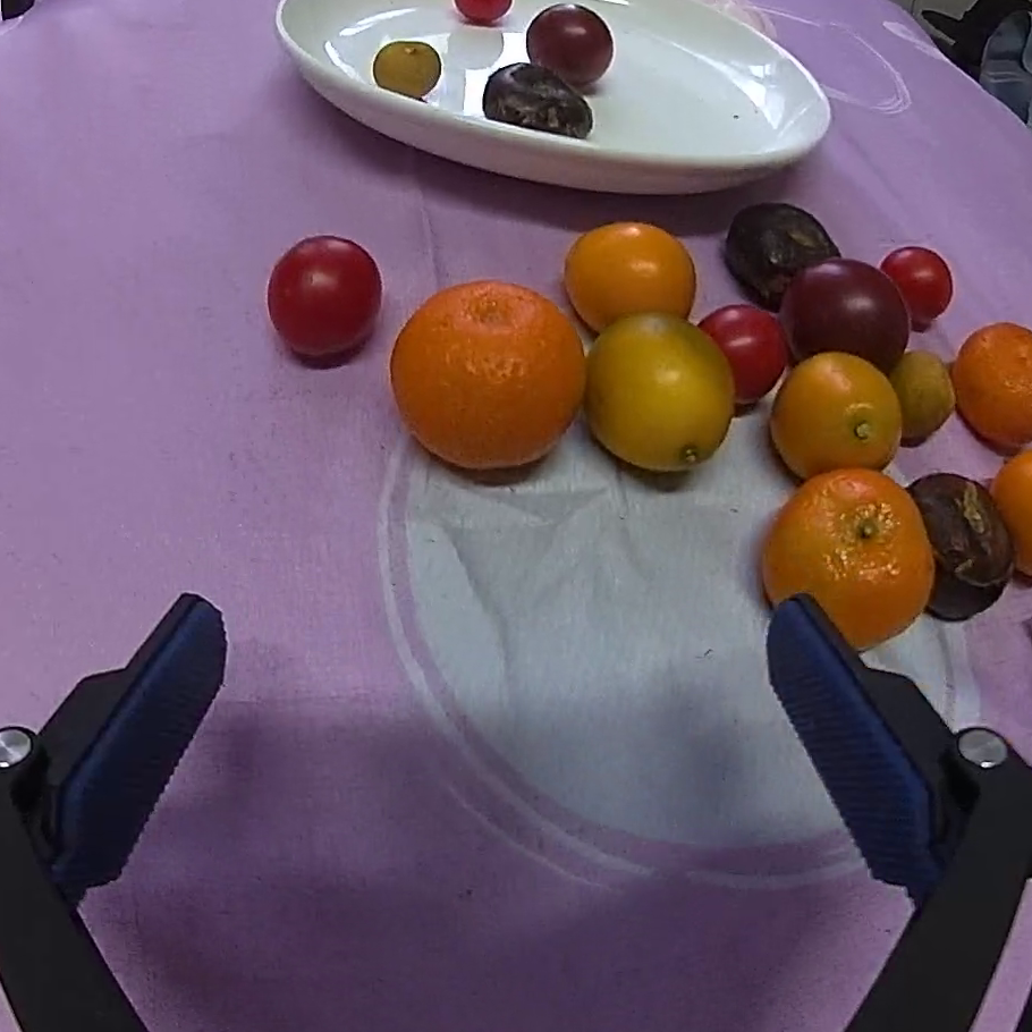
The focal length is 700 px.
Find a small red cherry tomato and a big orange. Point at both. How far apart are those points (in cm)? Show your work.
Small red cherry tomato: at (324, 288), depth ≈ 17.1 cm
Big orange: at (489, 365), depth ≈ 14.9 cm
Gap across the image ≈ 4.7 cm
Depth gap = 17.1 − 14.9 = 2.2 cm
Straight-line distance = √(gap across the image² + depth gap²) = √(4.7² + 2.2²) = 5.2 cm
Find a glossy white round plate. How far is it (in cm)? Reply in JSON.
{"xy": [703, 103], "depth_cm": 30.6}
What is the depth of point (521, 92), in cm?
23.5
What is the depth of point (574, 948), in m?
0.10
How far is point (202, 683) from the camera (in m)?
0.10
